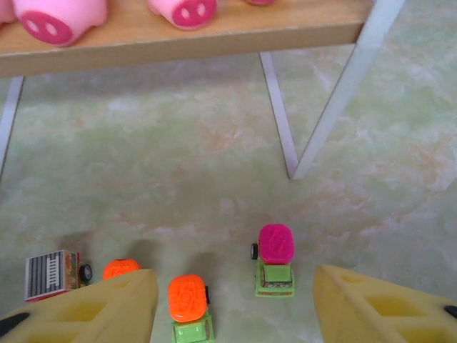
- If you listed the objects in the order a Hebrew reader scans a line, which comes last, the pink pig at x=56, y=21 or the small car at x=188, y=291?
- the pink pig
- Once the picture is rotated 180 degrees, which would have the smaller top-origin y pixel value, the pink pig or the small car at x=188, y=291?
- the small car
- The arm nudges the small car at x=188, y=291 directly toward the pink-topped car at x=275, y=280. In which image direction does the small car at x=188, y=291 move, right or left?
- right
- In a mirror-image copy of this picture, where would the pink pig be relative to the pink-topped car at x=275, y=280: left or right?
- right
